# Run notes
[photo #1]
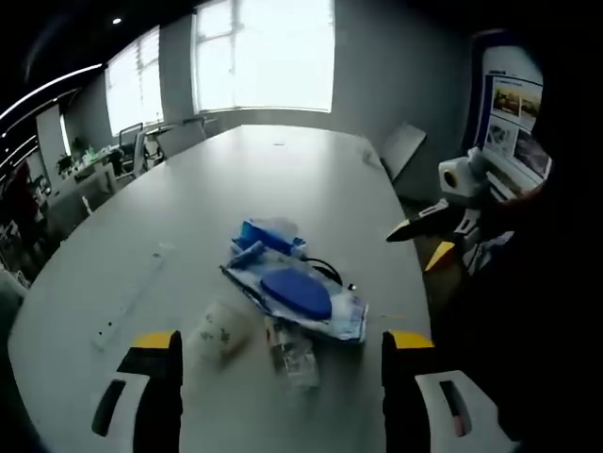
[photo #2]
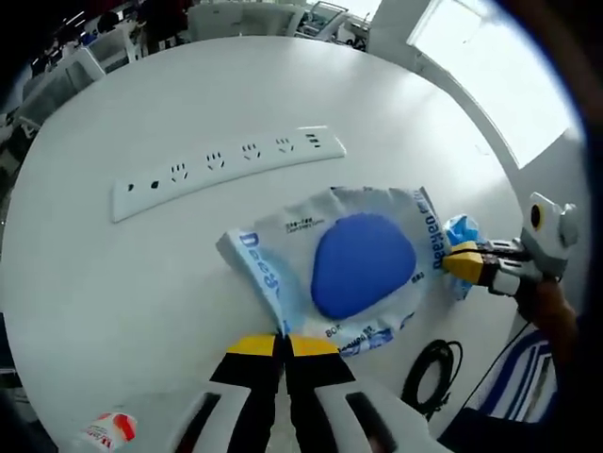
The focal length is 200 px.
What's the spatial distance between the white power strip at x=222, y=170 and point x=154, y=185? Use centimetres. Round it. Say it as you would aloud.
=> Eight centimetres.
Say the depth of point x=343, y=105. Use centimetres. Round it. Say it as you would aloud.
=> Twenty-seven centimetres.
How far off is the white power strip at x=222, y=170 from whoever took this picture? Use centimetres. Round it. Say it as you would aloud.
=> Twenty centimetres.
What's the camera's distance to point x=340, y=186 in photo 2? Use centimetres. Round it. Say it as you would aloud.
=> Twenty-two centimetres.
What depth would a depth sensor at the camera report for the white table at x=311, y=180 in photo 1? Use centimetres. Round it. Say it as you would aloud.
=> Sixty-eight centimetres.
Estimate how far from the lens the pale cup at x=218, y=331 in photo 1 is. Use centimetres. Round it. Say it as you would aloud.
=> Twenty-four centimetres.
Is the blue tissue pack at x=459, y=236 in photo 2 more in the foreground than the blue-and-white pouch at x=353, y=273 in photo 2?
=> No.
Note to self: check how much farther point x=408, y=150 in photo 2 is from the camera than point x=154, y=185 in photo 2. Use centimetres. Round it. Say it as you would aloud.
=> Eight centimetres.
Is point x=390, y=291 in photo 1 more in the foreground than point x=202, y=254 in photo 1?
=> Yes.
